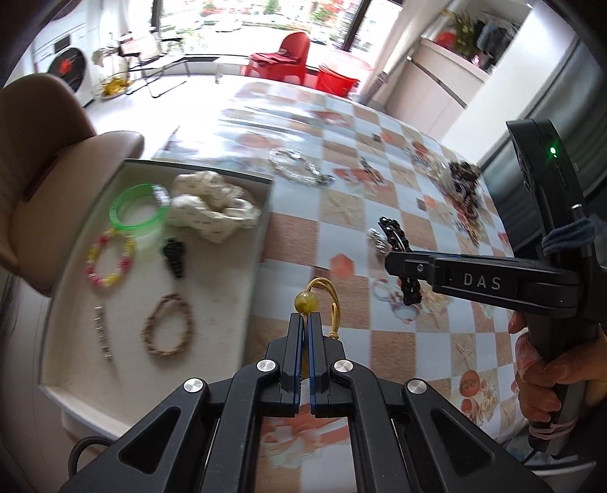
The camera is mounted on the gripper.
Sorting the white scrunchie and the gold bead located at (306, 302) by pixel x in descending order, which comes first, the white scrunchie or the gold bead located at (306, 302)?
The gold bead.
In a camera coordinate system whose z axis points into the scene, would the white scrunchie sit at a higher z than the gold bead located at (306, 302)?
Yes.
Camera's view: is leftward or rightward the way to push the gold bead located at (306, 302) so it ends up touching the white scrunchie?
Leftward.
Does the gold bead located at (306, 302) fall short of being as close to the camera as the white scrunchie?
No.
